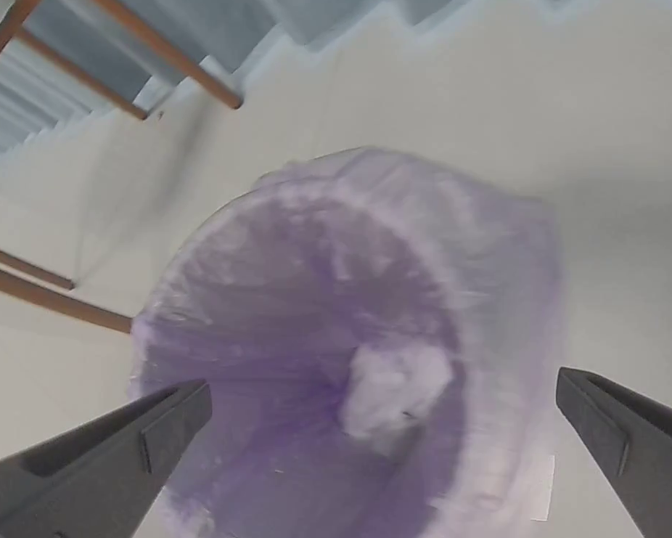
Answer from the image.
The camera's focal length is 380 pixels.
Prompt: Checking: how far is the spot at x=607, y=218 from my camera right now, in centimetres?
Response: Roughly 32.2 centimetres from the viewpoint.

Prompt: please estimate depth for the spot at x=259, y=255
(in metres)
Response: Close to 0.254 metres.

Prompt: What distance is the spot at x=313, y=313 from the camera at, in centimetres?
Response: Around 30.2 centimetres.

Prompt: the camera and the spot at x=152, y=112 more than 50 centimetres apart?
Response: Yes.

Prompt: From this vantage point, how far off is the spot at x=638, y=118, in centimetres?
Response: Close to 31.5 centimetres.

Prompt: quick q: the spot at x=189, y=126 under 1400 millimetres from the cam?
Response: Yes.

